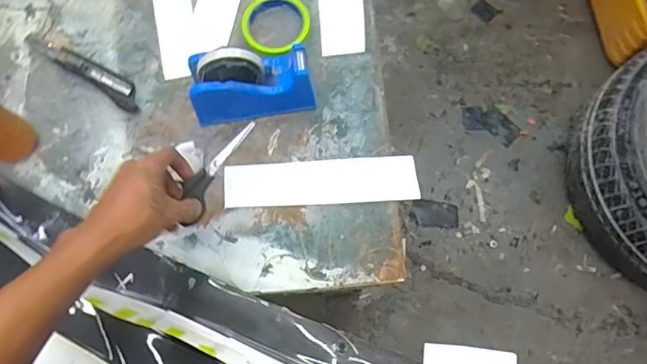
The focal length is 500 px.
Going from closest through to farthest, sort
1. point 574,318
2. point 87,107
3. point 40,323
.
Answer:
point 40,323, point 87,107, point 574,318

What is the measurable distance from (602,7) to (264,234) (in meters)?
1.417

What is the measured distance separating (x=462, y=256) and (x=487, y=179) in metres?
0.235

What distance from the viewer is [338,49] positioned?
0.706 metres

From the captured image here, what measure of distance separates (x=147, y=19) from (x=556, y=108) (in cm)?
120.4

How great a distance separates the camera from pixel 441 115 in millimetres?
1479

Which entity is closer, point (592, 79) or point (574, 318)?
point (574, 318)

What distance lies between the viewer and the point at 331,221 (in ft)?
2.085

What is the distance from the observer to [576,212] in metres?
1.351

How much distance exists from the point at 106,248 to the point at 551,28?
1531mm

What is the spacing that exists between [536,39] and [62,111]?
53.86 inches

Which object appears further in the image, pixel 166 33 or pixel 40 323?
pixel 166 33

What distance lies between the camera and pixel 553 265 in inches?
53.03

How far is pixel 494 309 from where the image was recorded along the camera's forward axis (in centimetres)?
132.2

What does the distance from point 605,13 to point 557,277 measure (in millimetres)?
827

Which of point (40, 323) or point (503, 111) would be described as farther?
point (503, 111)

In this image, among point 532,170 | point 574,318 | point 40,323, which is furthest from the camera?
point 532,170

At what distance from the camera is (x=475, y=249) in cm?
136.5

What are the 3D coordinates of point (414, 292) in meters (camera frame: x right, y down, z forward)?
(0.245, 0.299, 1.343)

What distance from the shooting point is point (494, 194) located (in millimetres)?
1408

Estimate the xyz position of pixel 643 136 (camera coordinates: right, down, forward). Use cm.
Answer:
(71.0, -10.2, 110.5)

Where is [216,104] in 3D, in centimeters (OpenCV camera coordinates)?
(-13.7, -9.9, 63.9)

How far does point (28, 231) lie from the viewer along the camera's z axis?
0.631 metres
